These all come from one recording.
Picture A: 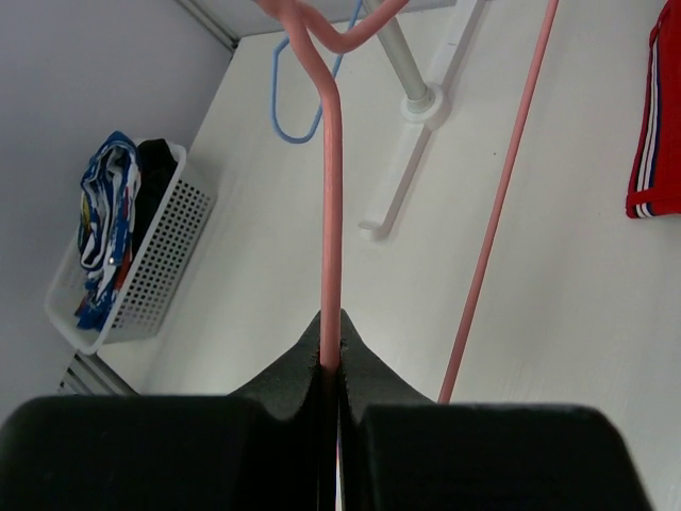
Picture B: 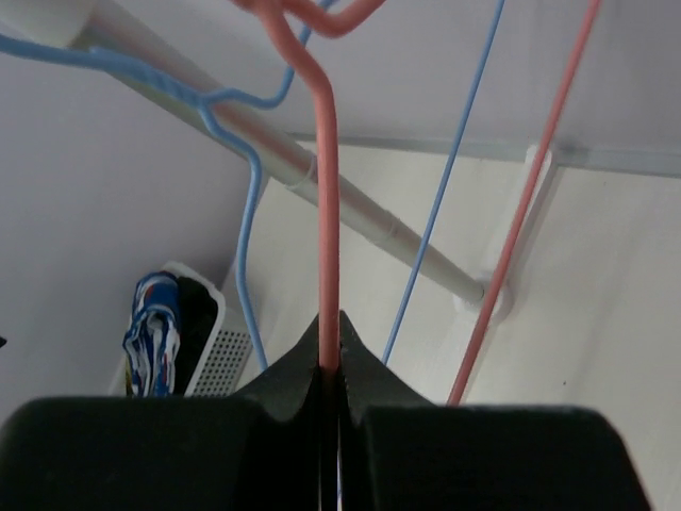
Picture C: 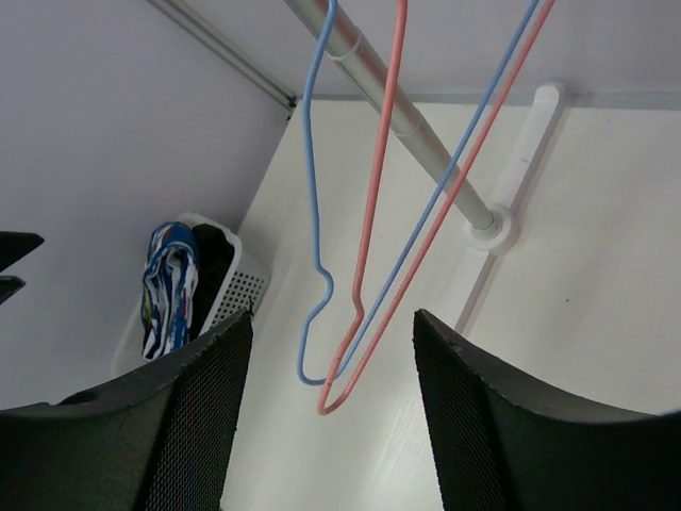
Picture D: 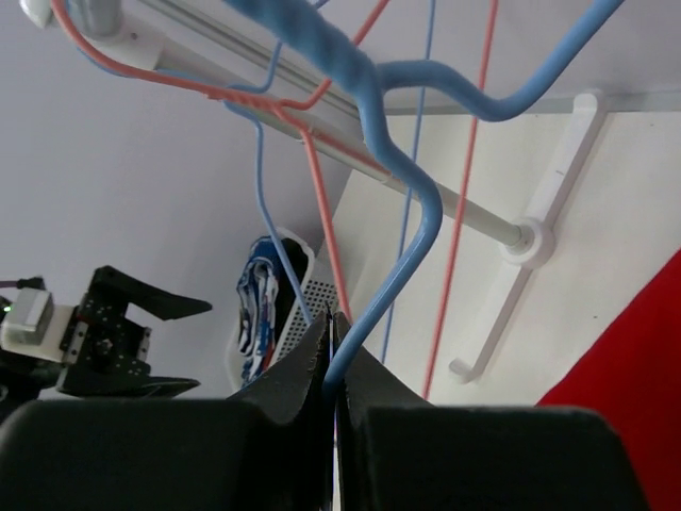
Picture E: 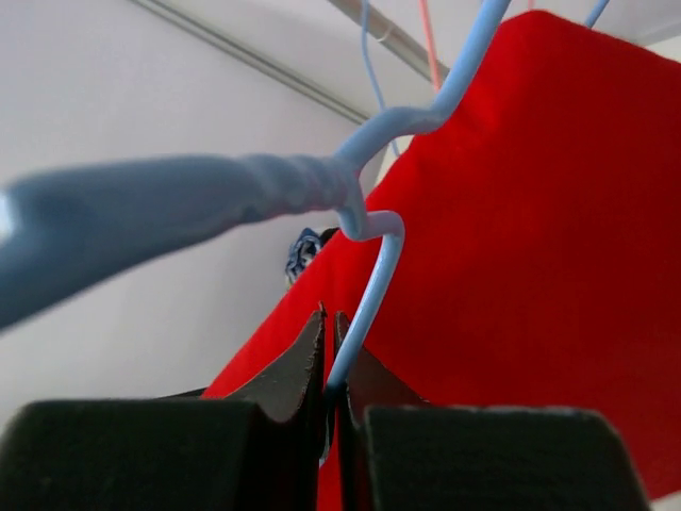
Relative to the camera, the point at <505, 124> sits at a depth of 17 cm.
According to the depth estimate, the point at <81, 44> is 80 cm from the camera.
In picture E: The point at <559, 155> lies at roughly 18 cm from the camera.
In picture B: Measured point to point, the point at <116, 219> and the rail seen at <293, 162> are 65 cm apart.
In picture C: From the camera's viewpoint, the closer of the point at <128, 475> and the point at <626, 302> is the point at <128, 475>.
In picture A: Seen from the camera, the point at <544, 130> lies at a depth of 45 cm.
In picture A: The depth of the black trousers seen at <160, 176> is 63 cm.
